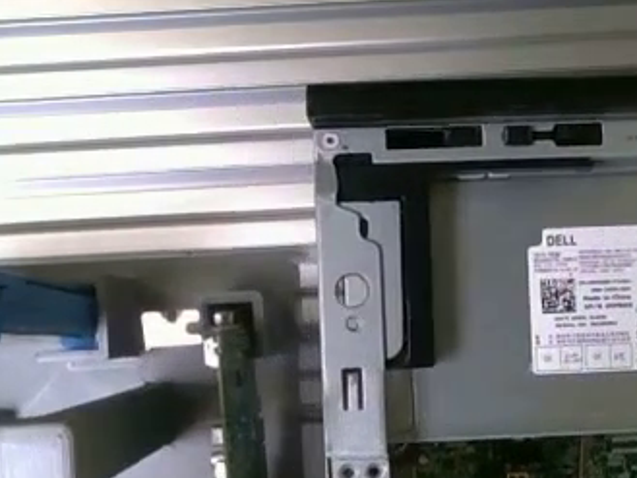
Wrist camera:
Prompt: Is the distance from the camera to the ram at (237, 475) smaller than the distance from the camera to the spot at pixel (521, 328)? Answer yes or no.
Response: no

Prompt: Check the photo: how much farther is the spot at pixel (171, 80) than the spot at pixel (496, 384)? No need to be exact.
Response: Depth difference is 18 cm.

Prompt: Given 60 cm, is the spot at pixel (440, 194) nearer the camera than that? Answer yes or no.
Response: yes

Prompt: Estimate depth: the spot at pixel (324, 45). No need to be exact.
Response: Depth: 39 cm.

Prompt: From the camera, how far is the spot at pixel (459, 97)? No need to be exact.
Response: I'd estimate 22 cm.

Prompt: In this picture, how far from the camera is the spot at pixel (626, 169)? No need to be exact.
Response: 22 cm from the camera.

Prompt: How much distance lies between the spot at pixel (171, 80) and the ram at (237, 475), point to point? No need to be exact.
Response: They're about 20 cm apart.

